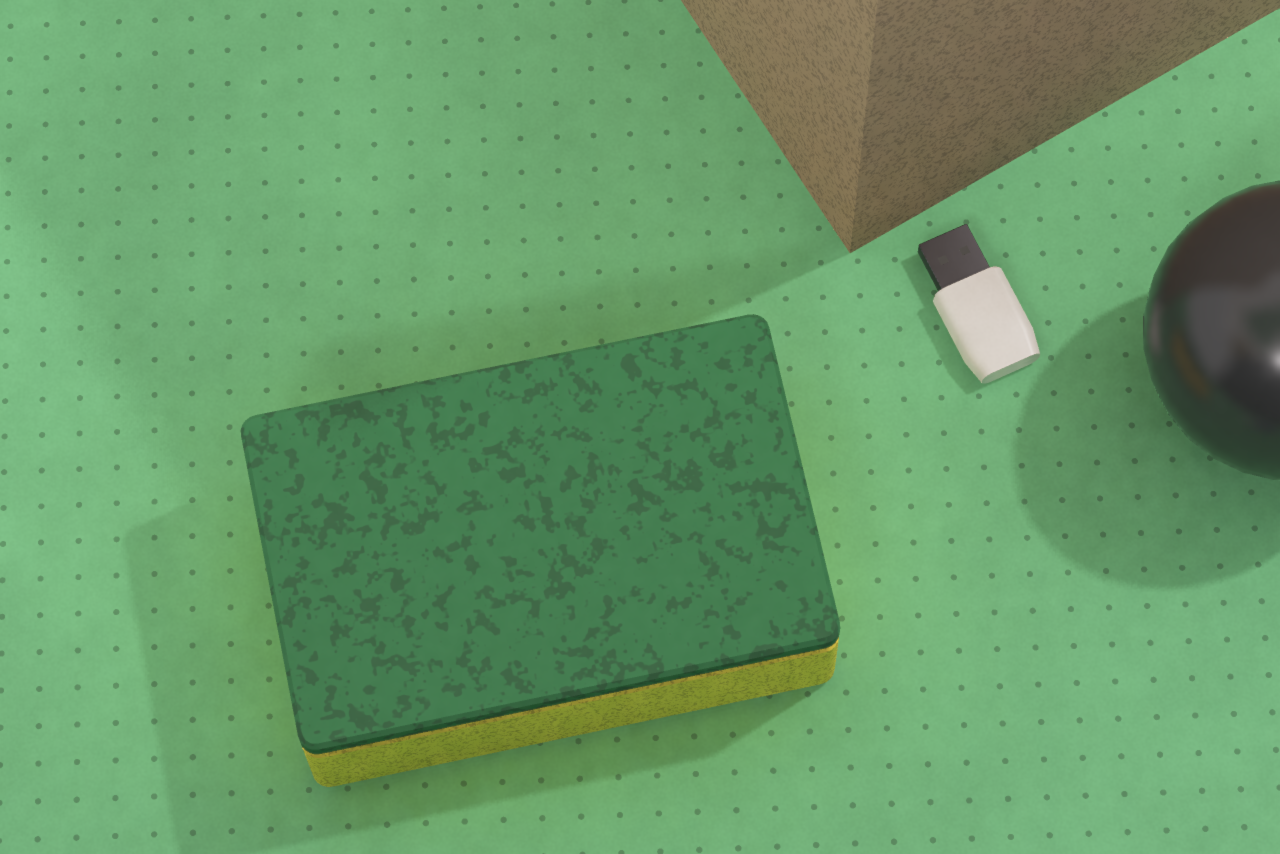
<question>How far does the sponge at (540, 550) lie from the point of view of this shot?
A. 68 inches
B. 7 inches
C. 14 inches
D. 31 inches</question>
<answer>D</answer>
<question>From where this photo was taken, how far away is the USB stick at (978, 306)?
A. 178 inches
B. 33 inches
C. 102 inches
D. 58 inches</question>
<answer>B</answer>
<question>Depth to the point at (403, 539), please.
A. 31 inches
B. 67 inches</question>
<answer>A</answer>
